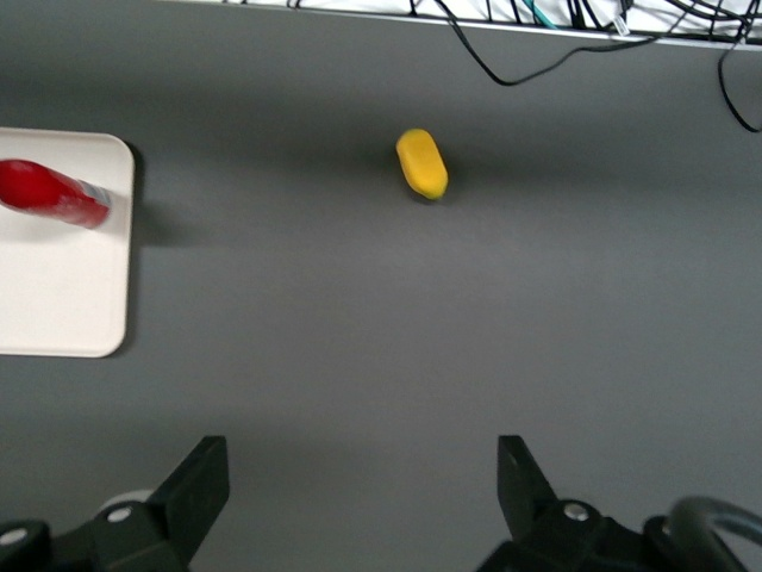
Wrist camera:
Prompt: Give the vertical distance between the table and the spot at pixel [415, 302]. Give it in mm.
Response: 0

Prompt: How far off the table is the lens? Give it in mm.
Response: 570

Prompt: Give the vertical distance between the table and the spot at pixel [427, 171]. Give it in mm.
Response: 49

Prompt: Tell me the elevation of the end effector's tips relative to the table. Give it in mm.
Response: 414

